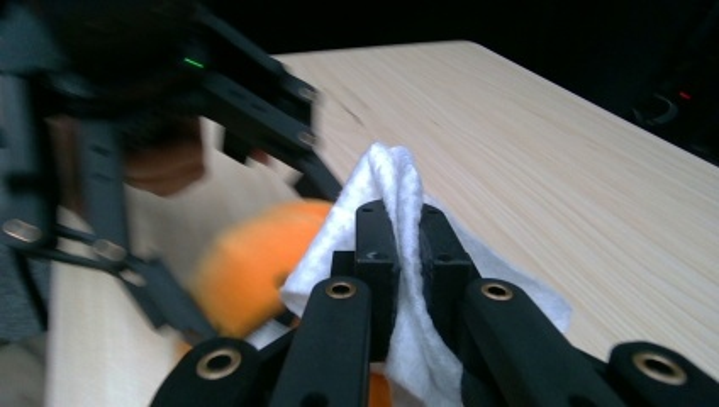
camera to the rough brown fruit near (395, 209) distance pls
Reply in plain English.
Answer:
I don't see a rough brown fruit.
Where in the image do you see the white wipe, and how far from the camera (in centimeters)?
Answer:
(399, 180), 10.9 cm
